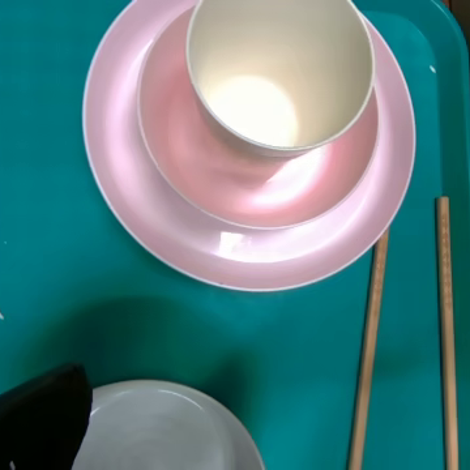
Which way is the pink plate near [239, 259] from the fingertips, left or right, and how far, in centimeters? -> 3.0cm left
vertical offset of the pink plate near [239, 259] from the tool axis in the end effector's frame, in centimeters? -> 4.1cm down
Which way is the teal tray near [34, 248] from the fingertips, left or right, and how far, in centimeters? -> 13.8cm left
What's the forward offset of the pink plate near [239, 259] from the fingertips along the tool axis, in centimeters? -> 13.2cm
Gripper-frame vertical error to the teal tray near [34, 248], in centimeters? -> 3.3cm down
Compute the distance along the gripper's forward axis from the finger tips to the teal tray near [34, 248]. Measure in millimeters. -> 127mm
